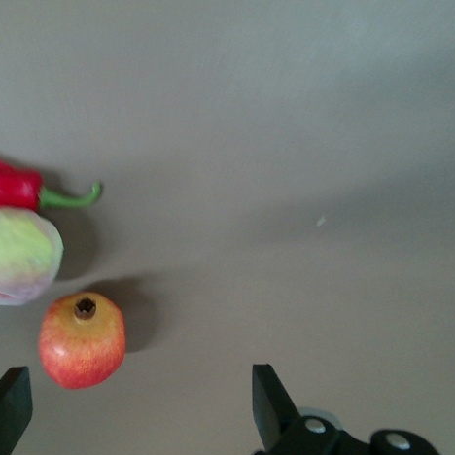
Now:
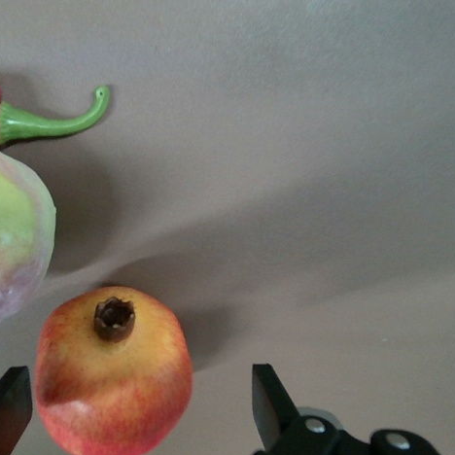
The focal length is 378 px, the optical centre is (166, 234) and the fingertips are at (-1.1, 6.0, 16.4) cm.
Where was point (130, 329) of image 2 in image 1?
[92, 314]
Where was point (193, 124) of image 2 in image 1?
[145, 208]
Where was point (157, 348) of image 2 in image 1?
[105, 327]
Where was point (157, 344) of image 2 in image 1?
[105, 325]
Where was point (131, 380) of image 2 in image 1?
[89, 340]
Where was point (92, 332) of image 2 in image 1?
[73, 313]
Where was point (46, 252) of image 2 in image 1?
[55, 269]
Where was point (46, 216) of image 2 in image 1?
[58, 252]
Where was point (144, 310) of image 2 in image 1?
[102, 306]
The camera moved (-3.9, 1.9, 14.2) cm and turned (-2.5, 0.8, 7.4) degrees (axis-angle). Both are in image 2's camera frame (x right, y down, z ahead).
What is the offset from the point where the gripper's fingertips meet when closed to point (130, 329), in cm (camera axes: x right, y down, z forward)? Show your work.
In image 1: (92, 314)
Lens distortion: small
Corrected for the turn = (92, 314) rotated by (2.5, -0.8, -7.4) degrees = (97, 306)
Shift in x = 97 - 130 = -33 px
Pixels from centre = 97 - 166 = -69 px
Depth = (focal length * move right - pixels from centre * move ahead) / shift = (378 * (-3.9) - (-69) * 14.2) / (-33) = (-1474.2 - (-979.8)) / (-33) = -494.4 / (-33) = 15.0 cm
Right of the camera = (x - centre x) * depth / focal length = (130 - 166) * 15.0 / 378 = -1.4 cm
Down from the camera = (y - centre y) * depth / focal length = (329 - 234) * 15.0 / 378 = 3.8 cm
From the fingertips = (right, down, depth) - fingertips = (-1.4, 3.8, 15.0) - (-1.1, 6.0, 16.4) = (-0.3, -2.2, -1.4) cm
Between the fingers? no
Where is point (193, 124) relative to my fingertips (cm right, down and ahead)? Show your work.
In image 1: (145, 208)
Lens distortion: small
Corrected for the turn = (145, 208) rotated by (2.5, -0.8, -7.4) degrees = (135, 195)
Shift in y = 195 - 124 = 71 px
Pixels from centre = 195 - 234 = -39 px
Depth = (focal length * move down - pixels from centre * move ahead) / shift = (378 * 1.9 - (-39) * 14.2) / 71 = (718.2 - (-553.8)) / 71 = 1272 / 71 = 17.9 cm
Right of the camera = (x - centre x) * depth / focal length = (193 - 166) * 17.9 / 378 = 1.3 cm
Down from the camera = (y - centre y) * depth / focal length = (124 - 234) * 17.9 / 378 = -5.2 cm
From the fingertips = (right, down, depth) - fingertips = (1.3, -5.2, 17.9) - (-1.1, 6.0, 16.4) = (2.4, -11.2, 1.5) cm
Between the fingers? no
